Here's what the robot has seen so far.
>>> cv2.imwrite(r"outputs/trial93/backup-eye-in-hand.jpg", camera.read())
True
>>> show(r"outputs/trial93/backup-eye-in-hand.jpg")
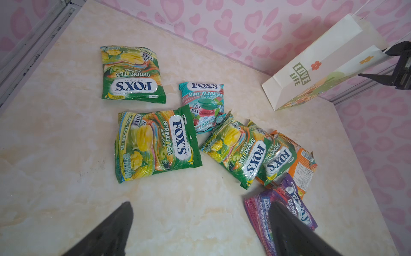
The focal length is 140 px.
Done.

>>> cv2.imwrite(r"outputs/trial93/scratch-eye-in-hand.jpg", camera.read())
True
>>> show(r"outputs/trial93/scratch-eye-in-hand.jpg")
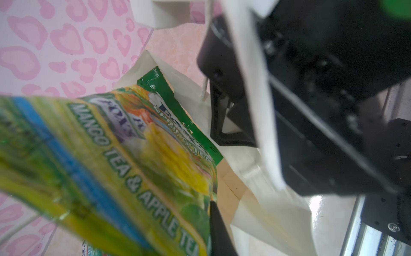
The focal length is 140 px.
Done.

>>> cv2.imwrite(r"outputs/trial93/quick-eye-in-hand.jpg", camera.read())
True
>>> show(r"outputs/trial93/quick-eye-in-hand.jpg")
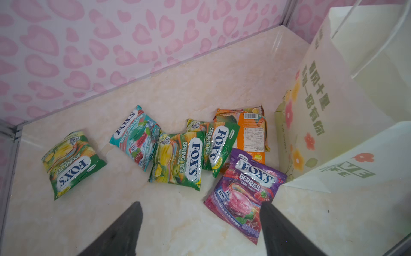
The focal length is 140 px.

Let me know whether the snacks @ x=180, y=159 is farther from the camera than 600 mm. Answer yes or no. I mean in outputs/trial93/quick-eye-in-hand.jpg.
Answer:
no
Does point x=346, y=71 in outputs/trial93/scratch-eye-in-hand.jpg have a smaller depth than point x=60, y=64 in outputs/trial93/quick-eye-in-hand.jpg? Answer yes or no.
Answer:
yes
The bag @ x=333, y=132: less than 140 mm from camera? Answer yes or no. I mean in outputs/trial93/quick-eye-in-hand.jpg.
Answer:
no
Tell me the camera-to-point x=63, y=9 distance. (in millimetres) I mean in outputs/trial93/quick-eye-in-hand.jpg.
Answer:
368 mm
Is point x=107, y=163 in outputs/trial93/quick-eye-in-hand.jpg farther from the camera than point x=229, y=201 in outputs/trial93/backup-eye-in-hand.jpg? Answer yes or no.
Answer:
yes
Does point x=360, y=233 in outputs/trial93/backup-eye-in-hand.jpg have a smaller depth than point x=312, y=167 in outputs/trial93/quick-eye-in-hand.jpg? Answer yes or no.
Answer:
no
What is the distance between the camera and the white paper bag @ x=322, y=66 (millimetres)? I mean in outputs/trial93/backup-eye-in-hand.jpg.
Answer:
403 mm
